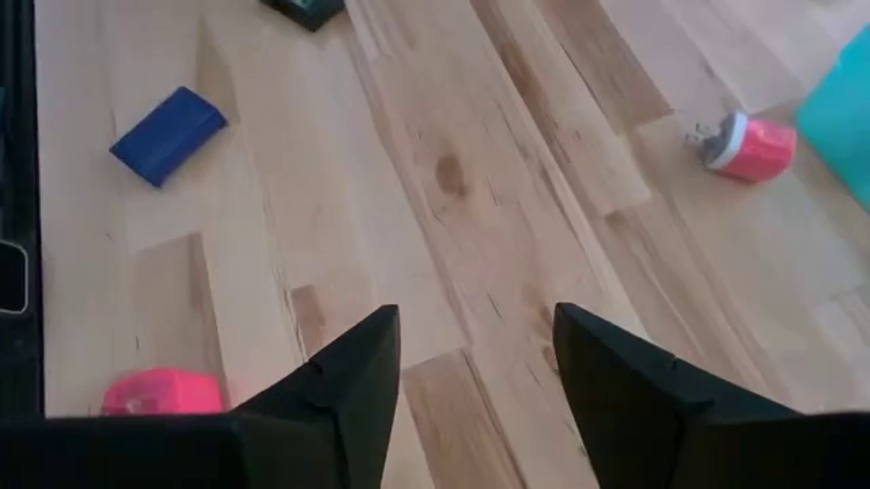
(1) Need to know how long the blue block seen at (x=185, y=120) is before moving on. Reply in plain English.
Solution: That's around 0.062m.
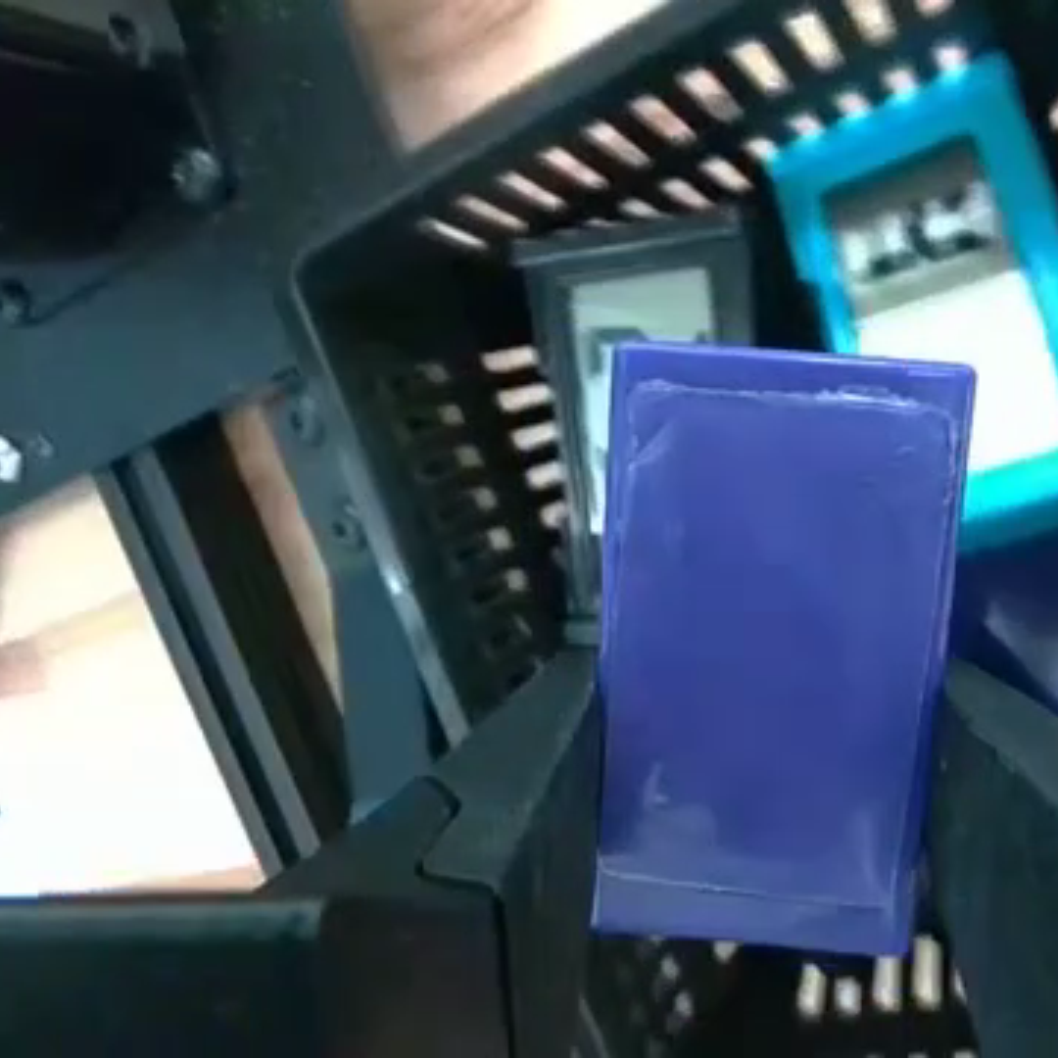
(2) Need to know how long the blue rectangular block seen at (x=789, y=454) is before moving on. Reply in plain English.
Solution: That's around 0.057m.
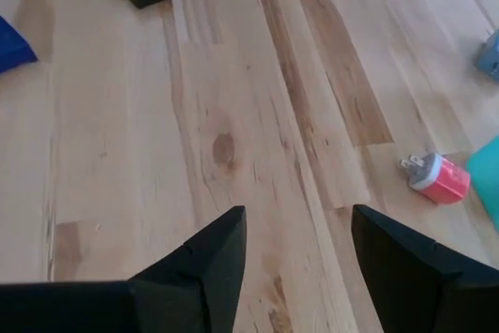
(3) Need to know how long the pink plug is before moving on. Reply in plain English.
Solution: That's around 0.051m.
